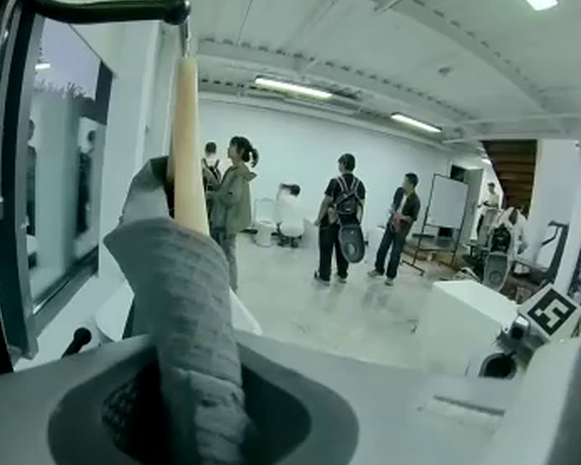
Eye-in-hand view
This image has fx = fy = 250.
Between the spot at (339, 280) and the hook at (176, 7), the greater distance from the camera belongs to the spot at (339, 280).
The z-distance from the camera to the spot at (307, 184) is 4.54 m.
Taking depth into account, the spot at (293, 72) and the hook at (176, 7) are 3.48 m apart.
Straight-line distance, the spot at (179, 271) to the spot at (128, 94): 1.57 m.
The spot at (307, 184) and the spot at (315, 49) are 2.25 m apart.
